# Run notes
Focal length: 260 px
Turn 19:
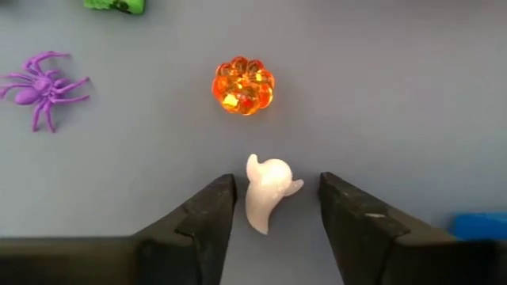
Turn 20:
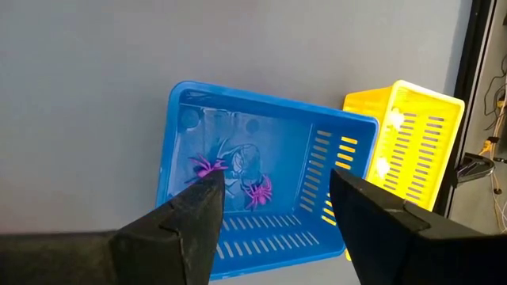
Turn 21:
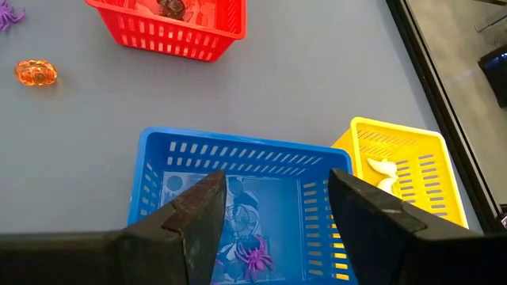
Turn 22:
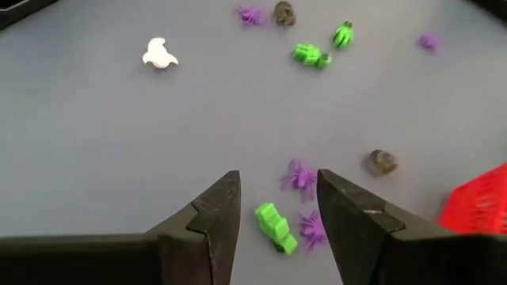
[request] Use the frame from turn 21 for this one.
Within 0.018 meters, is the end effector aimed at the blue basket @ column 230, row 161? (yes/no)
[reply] no
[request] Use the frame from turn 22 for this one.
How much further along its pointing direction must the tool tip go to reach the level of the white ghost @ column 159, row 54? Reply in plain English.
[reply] I'd say 0.107 meters.
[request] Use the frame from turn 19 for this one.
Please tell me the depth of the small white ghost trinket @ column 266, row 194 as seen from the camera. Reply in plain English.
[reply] The depth is 0.096 meters.
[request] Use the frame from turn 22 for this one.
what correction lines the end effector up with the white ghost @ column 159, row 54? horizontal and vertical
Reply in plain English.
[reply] Translate 0.080 meters left and 0.049 meters up.
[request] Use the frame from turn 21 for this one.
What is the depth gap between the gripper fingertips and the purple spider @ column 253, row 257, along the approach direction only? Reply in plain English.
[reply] The purple spider @ column 253, row 257: 0.060 meters.
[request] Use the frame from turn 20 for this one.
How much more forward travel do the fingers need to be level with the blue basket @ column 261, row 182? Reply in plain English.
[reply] 0.099 meters from the fingertips.
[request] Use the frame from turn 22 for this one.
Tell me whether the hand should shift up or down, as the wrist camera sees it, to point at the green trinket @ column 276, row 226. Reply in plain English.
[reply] The answer is down.
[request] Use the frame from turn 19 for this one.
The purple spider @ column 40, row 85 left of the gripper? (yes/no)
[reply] yes
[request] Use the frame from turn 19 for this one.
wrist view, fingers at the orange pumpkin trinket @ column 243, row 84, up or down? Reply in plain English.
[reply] Shift up, then it points at the orange pumpkin trinket @ column 243, row 84.
